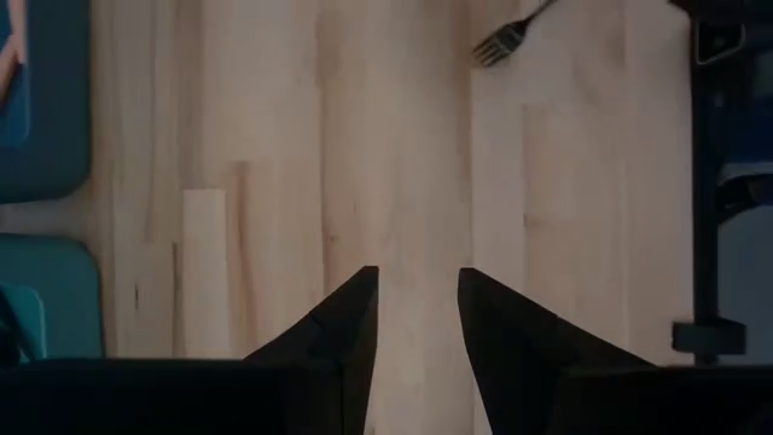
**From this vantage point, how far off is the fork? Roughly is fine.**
About 355 mm.

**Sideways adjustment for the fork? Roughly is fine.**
Right: 93 mm.

